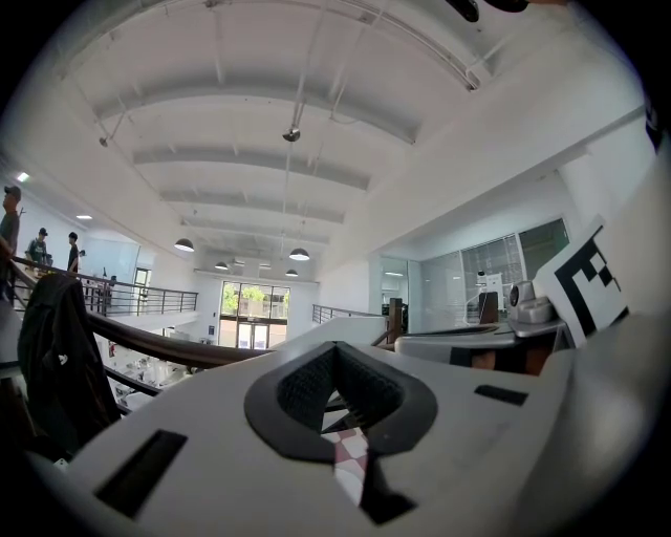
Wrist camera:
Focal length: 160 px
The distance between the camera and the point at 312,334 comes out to 1.93 metres.
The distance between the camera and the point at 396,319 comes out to 2.25 metres.
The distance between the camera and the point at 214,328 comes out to 5.84 metres.
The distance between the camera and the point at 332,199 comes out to 3.96 metres.
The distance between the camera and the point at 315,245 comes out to 6.22 metres.
